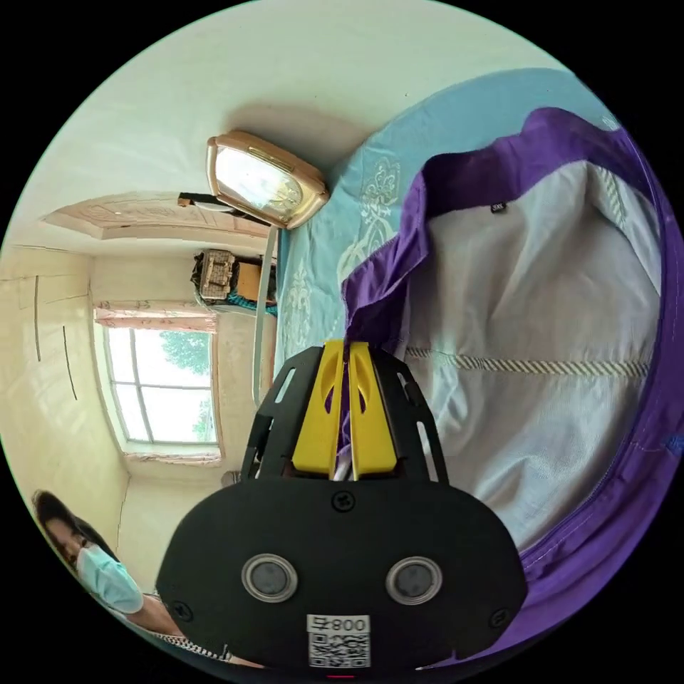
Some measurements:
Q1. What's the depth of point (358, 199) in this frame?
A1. Its depth is about 36 centimetres.

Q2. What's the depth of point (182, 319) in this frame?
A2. Its depth is about 219 centimetres.

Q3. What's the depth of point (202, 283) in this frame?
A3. Its depth is about 166 centimetres.

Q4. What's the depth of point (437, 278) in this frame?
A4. Its depth is about 20 centimetres.

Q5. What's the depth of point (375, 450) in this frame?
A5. Its depth is about 6 centimetres.

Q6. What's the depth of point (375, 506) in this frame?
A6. Its depth is about 4 centimetres.

